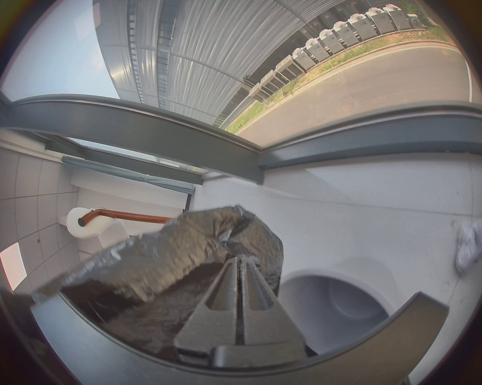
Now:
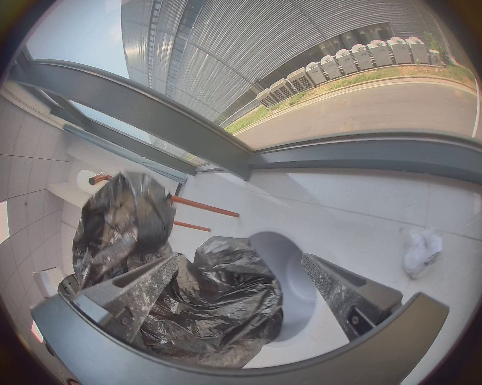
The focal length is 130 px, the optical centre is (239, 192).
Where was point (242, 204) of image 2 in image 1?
[260, 212]
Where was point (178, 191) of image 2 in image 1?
[188, 203]
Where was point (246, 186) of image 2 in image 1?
[261, 190]
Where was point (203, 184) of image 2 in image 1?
[213, 192]
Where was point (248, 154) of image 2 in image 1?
[257, 154]
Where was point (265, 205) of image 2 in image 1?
[289, 211]
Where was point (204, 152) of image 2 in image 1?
[206, 161]
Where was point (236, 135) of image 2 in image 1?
[238, 135]
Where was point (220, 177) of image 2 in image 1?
[231, 182]
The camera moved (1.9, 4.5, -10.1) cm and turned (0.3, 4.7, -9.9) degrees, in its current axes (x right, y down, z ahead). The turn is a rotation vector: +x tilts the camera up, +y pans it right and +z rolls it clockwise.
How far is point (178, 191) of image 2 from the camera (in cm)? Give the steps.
Match in image 1: (188, 203)
Lens distortion: small
Without the rotation = (188, 203) rotated by (-0.3, -4.7, 9.9) degrees = (174, 194)
Parallax in x = 174 − 178 = -4 px, too small to triangulate
Depth ≈ 281.8 cm
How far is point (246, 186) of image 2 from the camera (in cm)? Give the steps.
Match in image 1: (261, 190)
Lens distortion: small
Without the rotation = (261, 190) rotated by (-0.3, -4.7, 9.9) degrees = (250, 194)
Parallax in y = 194 − 186 = 8 px, too small to triangulate
Depth ≈ 78.5 cm
